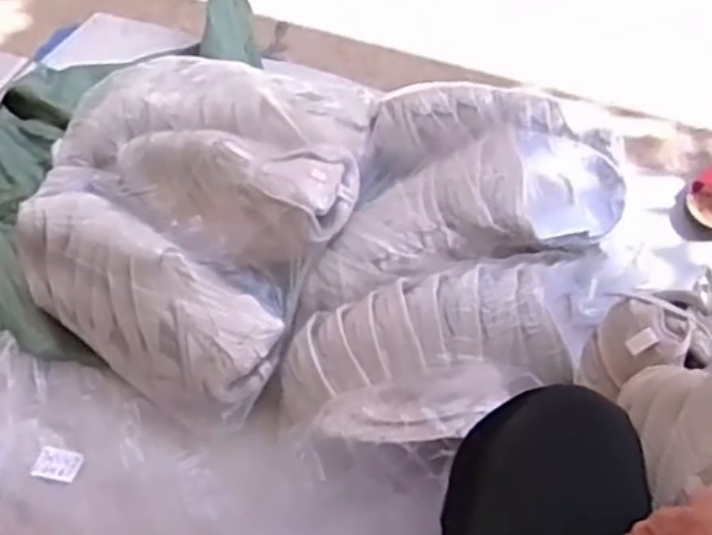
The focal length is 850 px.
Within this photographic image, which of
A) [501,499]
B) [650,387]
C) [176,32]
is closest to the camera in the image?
[501,499]

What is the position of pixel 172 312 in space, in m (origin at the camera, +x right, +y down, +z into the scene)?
(-0.205, 0.050, 0.964)

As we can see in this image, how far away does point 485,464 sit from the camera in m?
0.597

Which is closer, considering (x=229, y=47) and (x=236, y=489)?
(x=236, y=489)

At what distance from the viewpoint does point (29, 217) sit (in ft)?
3.290

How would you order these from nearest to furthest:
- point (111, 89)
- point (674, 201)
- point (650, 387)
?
point (650, 387)
point (111, 89)
point (674, 201)

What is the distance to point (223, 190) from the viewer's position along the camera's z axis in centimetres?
103.8

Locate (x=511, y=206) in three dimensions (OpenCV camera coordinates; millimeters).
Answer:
(188, -74, 1015)

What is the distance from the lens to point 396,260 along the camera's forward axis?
1008 mm

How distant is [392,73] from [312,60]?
0.458 ft

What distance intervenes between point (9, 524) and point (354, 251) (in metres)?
0.486

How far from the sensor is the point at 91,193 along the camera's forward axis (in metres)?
1.039

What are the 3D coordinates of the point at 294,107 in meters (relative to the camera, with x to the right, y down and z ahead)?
(-0.080, -0.211, 1.117)

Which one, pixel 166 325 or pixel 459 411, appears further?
pixel 166 325

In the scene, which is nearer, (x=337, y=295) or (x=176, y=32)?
(x=337, y=295)

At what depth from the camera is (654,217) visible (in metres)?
1.233

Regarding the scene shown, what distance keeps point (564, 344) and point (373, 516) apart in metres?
0.316

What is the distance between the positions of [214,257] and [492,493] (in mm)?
536

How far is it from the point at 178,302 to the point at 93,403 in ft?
0.580

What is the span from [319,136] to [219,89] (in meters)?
0.152

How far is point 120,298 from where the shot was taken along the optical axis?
988 mm

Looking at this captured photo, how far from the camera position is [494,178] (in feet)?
3.431

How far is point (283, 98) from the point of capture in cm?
112.6
